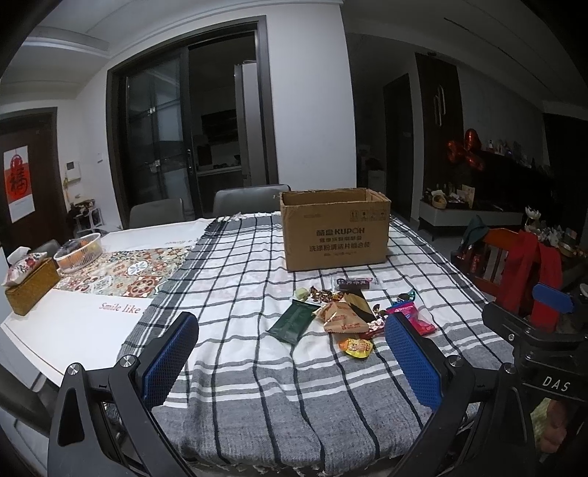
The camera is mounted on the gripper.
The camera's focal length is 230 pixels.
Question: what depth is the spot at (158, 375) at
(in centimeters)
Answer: About 6.4 cm.

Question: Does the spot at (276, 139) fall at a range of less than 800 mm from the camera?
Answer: Nope.

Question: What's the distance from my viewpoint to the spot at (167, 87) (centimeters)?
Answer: About 133.7 cm.

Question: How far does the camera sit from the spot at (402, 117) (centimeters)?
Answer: About 250.1 cm.

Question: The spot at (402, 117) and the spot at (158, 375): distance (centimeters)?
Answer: About 348.6 cm.

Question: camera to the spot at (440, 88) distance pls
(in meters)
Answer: About 1.711 m.

